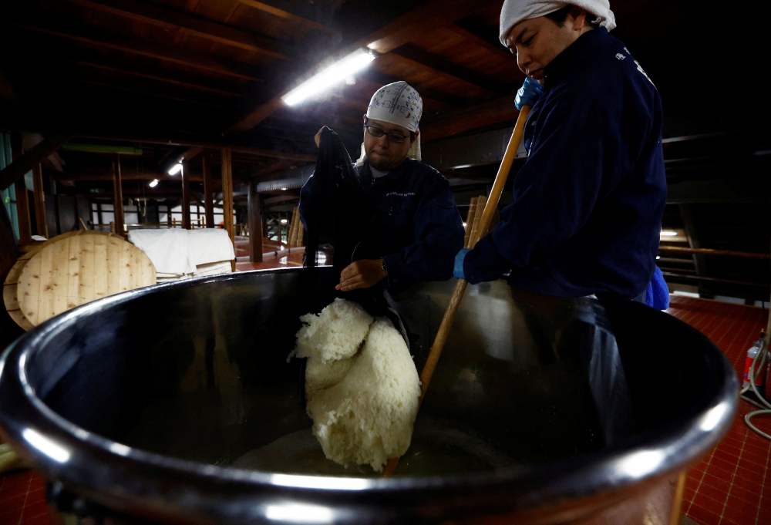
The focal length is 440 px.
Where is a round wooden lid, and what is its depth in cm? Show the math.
Location: (79, 274)
Opposite edges: (16, 292), (144, 254)
Size in pixels = sqrt((144 - 16)**2 + (292 - 254)**2) = 134 px
True size ~ 70.8 cm
Distance from the camera = focal length * true size / size in pixels = 440 * 70.8 / 134 = 232.5 cm
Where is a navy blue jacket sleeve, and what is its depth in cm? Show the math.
Location: (563, 176)
Opposite edges: (476, 282), (628, 86)
Size in pixels = sqrt((628 - 476)**2 + (282 - 86)**2) = 248 px
True size ~ 48.4 cm
Distance from the camera = focal length * true size / size in pixels = 440 * 48.4 / 248 = 85.9 cm
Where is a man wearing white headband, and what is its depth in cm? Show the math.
Location: (400, 200)
Opposite edges: (391, 84), (406, 284)
Size in pixels = sqrt((406 - 391)**2 + (284 - 84)**2) = 201 px
True size ~ 64.0 cm
Distance from the camera = focal length * true size / size in pixels = 440 * 64.0 / 201 = 140.1 cm
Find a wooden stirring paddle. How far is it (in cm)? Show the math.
Location: (460, 284)
Opposite edges: (386, 476), (528, 106)
Size in pixels = sqrt((528 - 386)**2 + (476 - 106)**2) = 396 px
True size ~ 106.7 cm
Distance from the camera = focal length * true size / size in pixels = 440 * 106.7 / 396 = 118.6 cm
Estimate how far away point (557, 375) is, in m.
1.135
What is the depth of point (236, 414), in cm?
130.6
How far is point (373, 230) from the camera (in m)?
1.420
